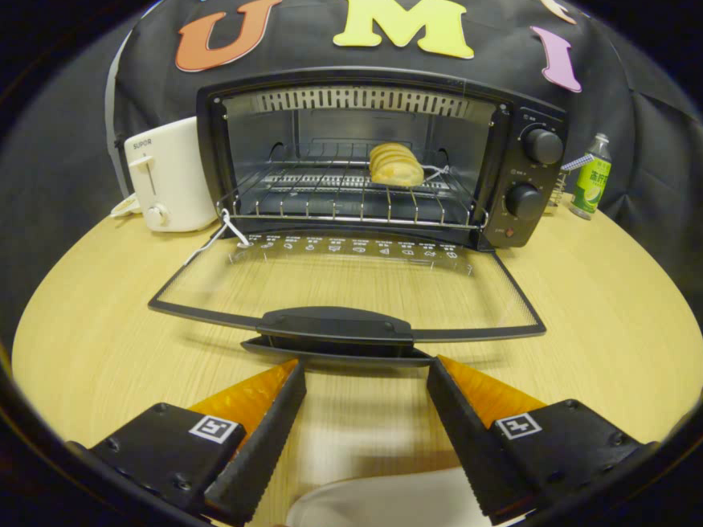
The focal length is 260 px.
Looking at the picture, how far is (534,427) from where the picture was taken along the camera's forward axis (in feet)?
0.172

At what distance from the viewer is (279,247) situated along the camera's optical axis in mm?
263

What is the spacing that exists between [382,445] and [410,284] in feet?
0.482

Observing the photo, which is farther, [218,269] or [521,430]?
[218,269]

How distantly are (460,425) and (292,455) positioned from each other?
0.293 feet

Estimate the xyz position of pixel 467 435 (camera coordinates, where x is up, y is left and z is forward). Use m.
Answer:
(-0.074, -0.043, 0.071)

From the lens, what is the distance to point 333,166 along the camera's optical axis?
1.133 feet

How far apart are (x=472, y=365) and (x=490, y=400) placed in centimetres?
6.7

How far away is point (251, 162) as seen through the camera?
25.2 cm

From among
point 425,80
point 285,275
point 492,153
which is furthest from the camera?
point 285,275

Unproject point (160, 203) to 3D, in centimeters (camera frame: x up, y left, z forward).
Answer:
(8.1, 22.5, 24.2)

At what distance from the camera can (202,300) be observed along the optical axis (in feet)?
0.653

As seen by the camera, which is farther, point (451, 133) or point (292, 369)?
point (451, 133)

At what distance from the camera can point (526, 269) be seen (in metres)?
0.234

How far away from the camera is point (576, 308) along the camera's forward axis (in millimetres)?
183

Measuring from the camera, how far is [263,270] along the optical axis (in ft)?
0.767

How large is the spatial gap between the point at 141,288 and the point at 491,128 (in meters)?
0.365

